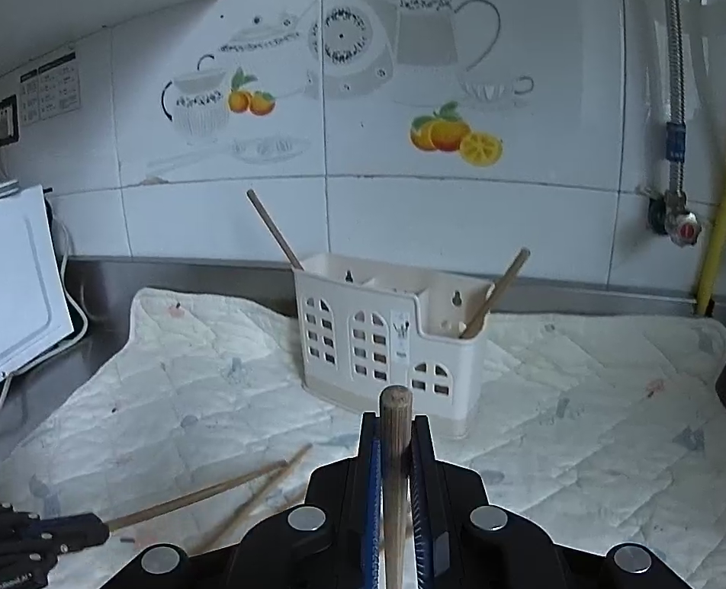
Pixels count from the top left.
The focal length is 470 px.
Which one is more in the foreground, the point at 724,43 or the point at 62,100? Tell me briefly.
The point at 724,43 is nearer.
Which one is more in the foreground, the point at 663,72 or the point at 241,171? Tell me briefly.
The point at 663,72 is nearer.
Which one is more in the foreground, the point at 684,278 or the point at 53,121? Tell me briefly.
The point at 684,278 is nearer.
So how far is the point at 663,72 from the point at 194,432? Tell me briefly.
roughly 62.0 cm
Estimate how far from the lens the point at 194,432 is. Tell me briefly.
44.6 cm.
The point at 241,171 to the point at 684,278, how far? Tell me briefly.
The distance is about 55.0 cm.
